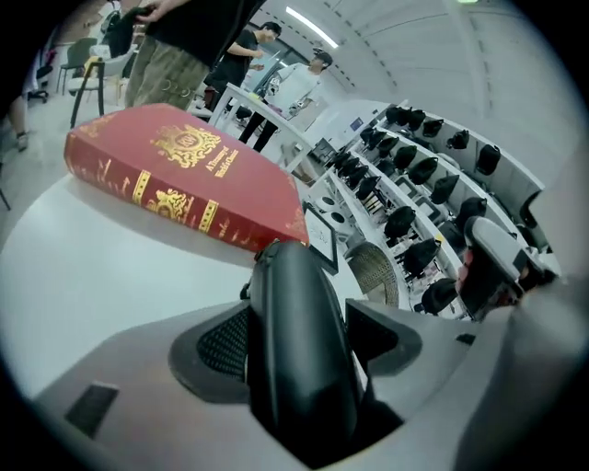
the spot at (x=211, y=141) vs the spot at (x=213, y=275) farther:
the spot at (x=211, y=141)
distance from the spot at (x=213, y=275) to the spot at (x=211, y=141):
0.171 m
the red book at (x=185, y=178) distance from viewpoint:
0.094 m
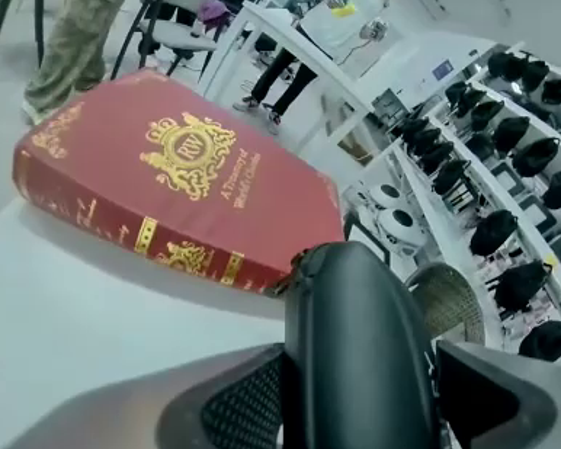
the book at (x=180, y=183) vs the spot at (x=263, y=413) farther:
the book at (x=180, y=183)
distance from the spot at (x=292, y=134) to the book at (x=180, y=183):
2.181 m
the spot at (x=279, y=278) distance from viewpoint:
0.169 m
